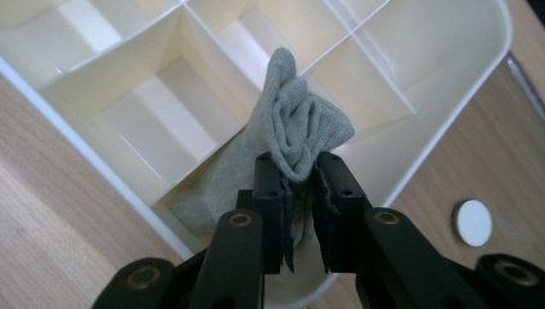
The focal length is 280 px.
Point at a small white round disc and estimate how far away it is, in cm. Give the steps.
Location: (472, 223)
Opposite edges: (472, 198), (472, 246)
Size in the image = 246 - 198 = 48 px
Real size ≈ 3.6 cm
Distance from the camera = focal length · real size / size in the image = 280 · 3.6 / 48 = 21.0 cm
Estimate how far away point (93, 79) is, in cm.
11.7
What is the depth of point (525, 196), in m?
0.24
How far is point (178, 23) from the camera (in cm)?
12.9
